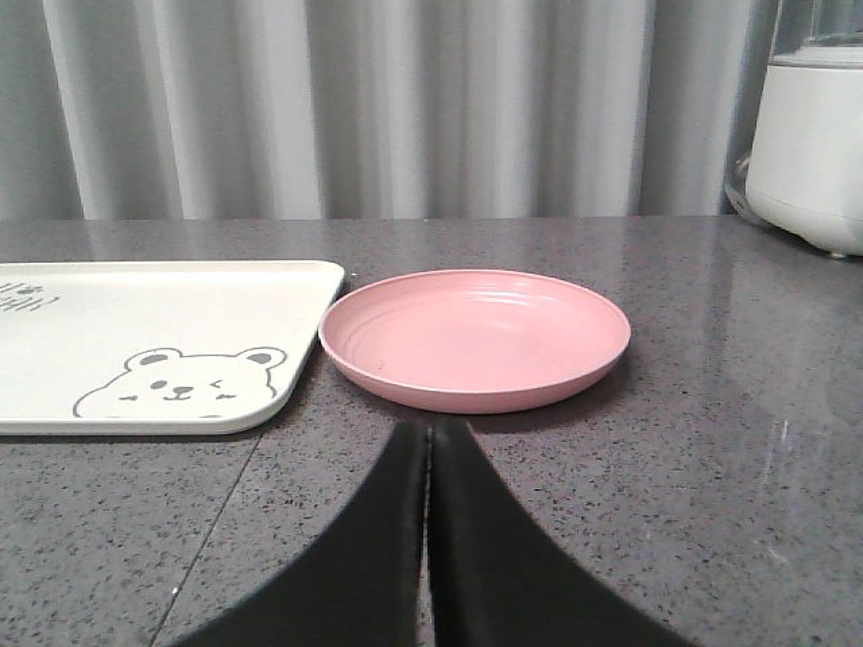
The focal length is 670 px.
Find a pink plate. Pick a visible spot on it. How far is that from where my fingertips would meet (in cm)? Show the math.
Where the fingertips would meet: pixel (431, 471), depth ~ 12.0 cm
Pink plate: pixel (476, 334), depth ~ 45.5 cm
Forward = object depth - fingertip depth = 45.5 - 12.0 = 33.5 cm
Right of the fingertips ~ 3.1 cm
Down from the fingertips ~ -0.9 cm
Straight-line distance = sqrt(forward**2 + right**2 + down**2) = sqrt(33.5**2 + 3.1**2 + (-0.9)**2) = 33.7 cm
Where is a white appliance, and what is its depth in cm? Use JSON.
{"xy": [815, 128], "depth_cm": 58.2}
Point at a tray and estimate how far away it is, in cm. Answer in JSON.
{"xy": [150, 337], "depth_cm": 46.8}
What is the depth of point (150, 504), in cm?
30.7
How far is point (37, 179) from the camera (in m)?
0.834
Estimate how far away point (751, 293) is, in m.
0.538
